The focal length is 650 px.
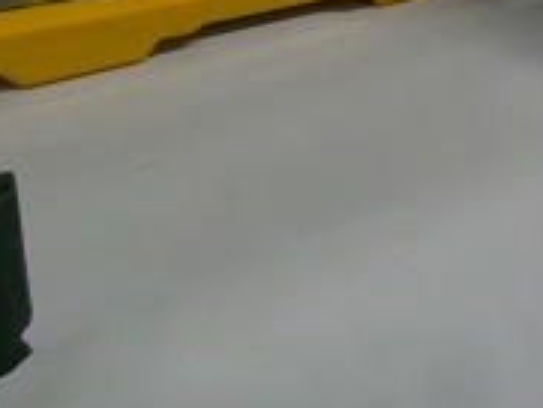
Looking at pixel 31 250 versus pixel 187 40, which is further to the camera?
pixel 187 40

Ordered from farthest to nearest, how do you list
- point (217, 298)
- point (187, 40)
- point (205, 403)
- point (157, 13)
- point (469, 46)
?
point (469, 46), point (187, 40), point (157, 13), point (217, 298), point (205, 403)

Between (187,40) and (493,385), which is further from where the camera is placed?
(187,40)

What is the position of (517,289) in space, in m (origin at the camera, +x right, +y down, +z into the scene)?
(0.075, 0.026, 0.199)

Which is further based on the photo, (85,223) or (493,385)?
(85,223)

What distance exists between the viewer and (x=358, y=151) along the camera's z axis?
24.1 cm

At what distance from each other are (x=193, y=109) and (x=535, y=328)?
0.141 m

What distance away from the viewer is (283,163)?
0.753ft

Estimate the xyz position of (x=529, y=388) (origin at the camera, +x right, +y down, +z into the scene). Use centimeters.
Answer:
(6.8, 4.9, 17.2)

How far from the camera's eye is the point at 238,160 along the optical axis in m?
0.227

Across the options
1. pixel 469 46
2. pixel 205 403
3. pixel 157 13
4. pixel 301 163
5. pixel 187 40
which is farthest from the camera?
pixel 469 46

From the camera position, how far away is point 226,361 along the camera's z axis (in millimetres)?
166

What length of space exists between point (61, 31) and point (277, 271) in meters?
0.121

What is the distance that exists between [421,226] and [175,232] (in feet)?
0.262

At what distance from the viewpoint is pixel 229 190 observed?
0.704 ft

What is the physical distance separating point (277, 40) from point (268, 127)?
7.0cm

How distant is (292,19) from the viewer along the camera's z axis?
0.316 metres

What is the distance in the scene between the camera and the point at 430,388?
0.168 metres

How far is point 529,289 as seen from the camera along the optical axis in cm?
20.0

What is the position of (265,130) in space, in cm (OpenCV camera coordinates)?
(-0.2, -2.8, 24.3)

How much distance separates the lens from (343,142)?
0.244m

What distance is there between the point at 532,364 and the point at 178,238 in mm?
106

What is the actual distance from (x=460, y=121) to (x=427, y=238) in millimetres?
77
